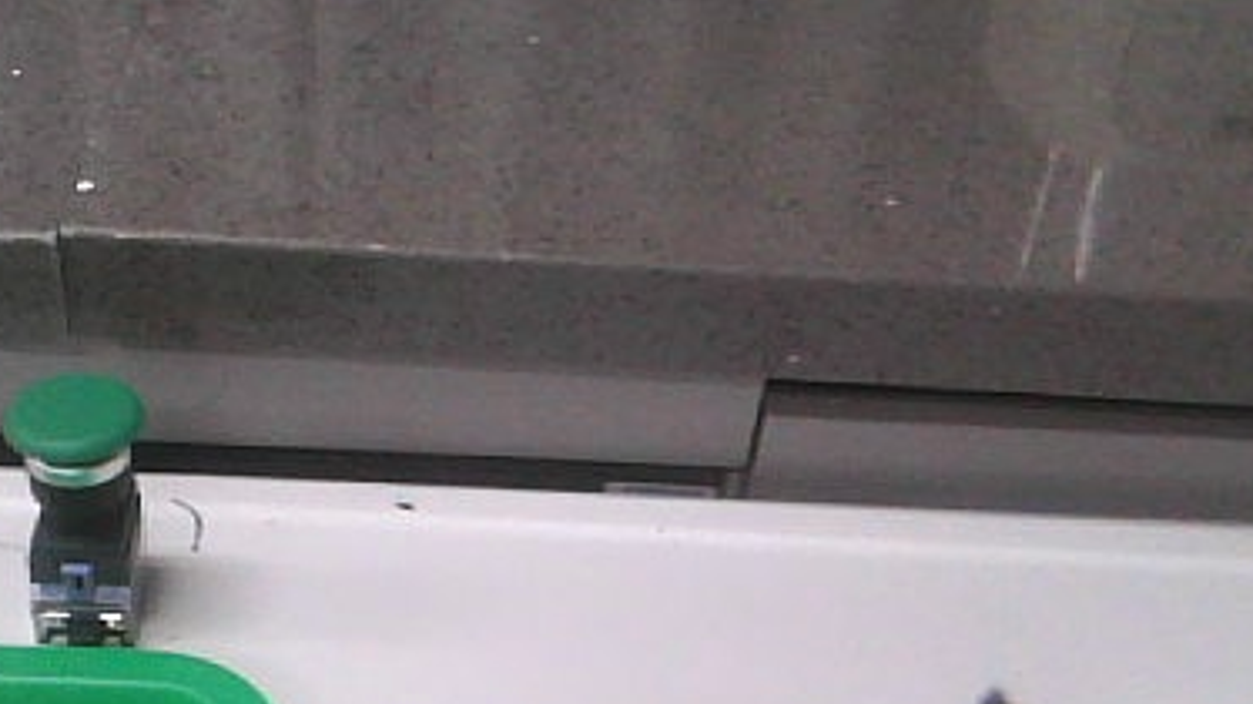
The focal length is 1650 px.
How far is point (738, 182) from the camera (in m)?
0.547
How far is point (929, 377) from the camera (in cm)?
52.1
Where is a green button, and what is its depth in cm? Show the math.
Position in the image: (72, 420)
Edges: (5, 420), (142, 420)
Apparent size = 142 − 5 = 137 px
True size ≈ 3.7 cm
Depth = focal length × true size ÷ apparent size = 1650 × 3.7 ÷ 137 = 44.6 cm
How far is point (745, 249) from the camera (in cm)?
51.1
